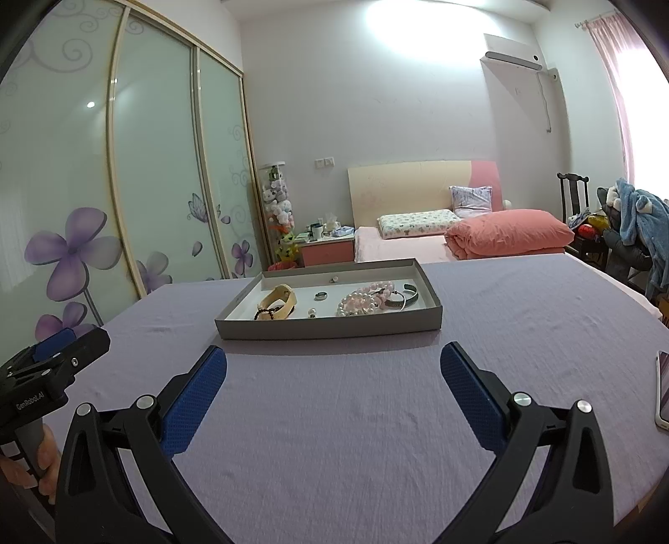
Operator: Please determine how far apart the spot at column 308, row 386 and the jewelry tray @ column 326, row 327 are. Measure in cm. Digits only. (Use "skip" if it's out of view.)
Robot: 9.1
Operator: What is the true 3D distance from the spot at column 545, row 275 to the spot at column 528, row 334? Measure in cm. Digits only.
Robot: 23.0
